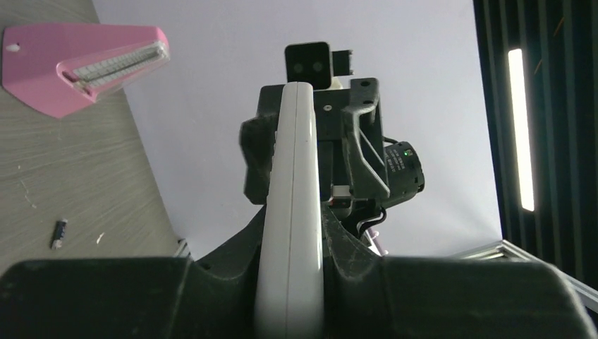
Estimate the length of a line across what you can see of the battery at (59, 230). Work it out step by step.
Physical size ≈ 4.3 cm
Endpoints: (55, 249), (62, 218)
Size in pixels = sqrt((62 - 55)^2 + (249 - 218)^2) = 32 px
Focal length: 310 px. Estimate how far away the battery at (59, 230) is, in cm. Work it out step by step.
Distance from the camera = focal length * physical size / size in pixels = 310 * 4.3 / 32 = 41.7 cm
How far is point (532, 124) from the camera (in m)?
2.060
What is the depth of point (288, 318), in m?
0.065
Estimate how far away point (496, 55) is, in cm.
223.4
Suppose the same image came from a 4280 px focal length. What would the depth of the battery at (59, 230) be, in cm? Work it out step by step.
Distance from the camera = focal length * physical size / size in pixels = 4280 * 4.3 / 32 = 575.1 cm
